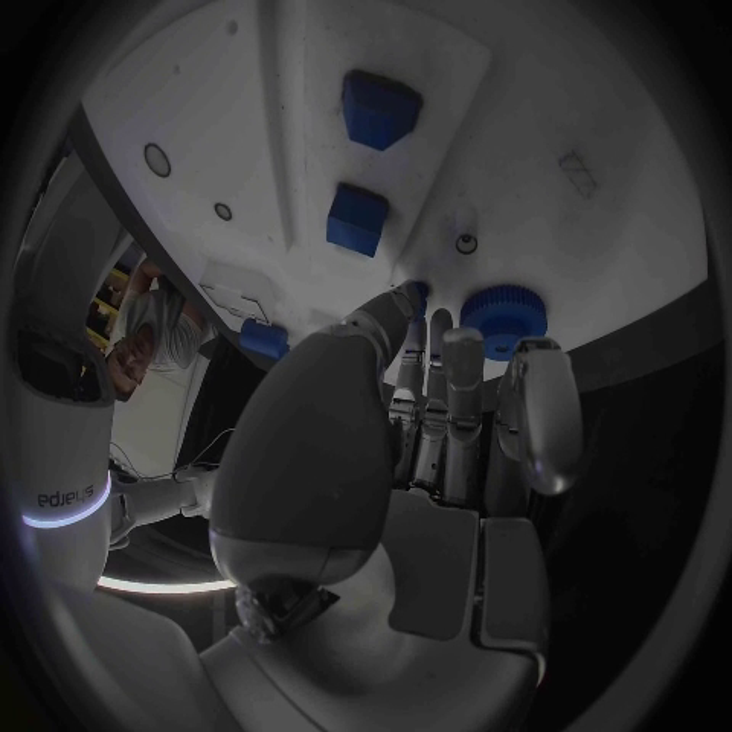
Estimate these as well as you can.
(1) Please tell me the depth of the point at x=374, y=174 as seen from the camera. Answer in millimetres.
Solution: 66 mm
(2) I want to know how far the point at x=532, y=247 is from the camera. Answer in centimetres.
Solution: 7.5 cm
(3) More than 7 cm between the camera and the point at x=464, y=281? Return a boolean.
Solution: true
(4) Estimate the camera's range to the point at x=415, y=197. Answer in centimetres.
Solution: 7.0 cm
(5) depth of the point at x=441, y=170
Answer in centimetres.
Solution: 6.3 cm
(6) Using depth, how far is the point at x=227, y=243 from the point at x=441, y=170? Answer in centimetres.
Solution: 14.7 cm
